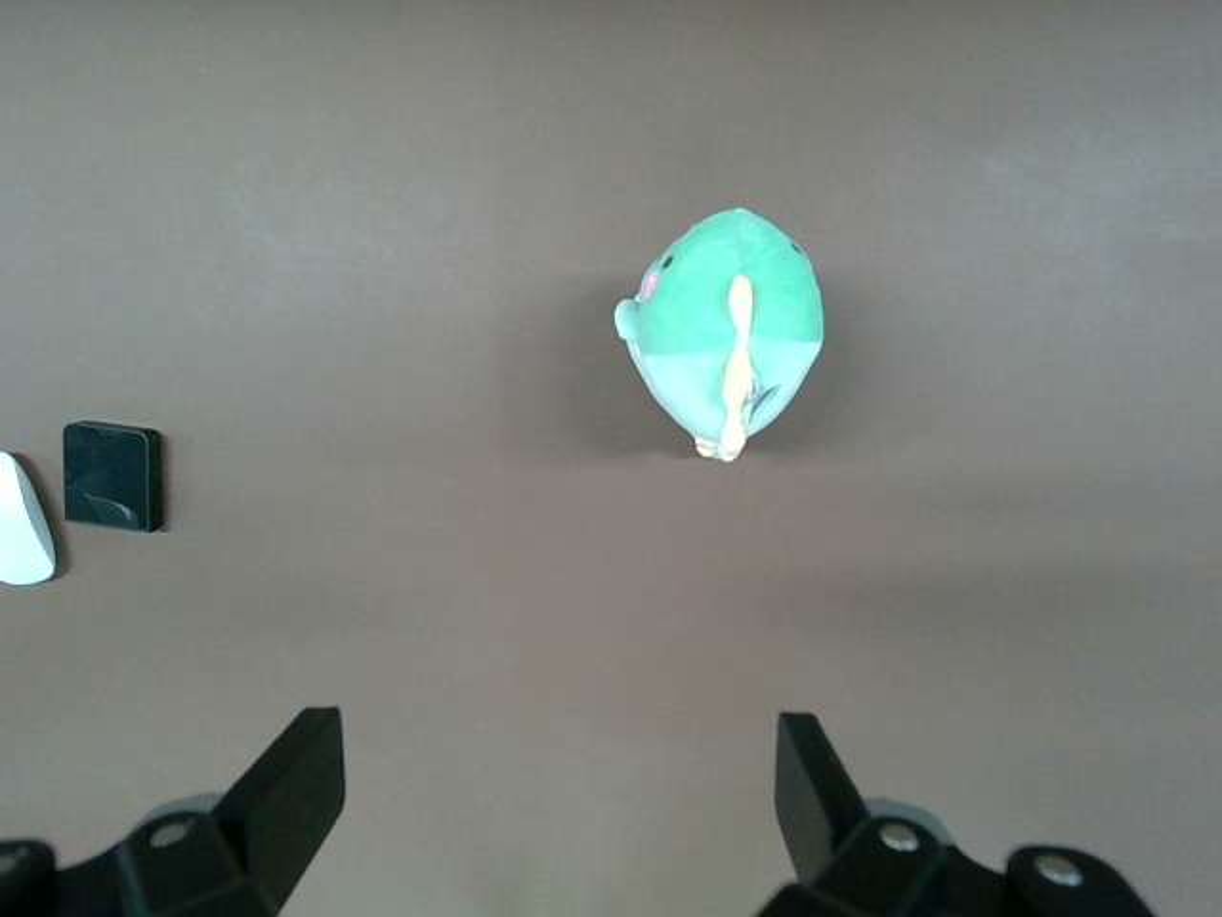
The actual distance between the phone seen at (113, 476) and the mouse seen at (23, 522) is close to 0.088 m.
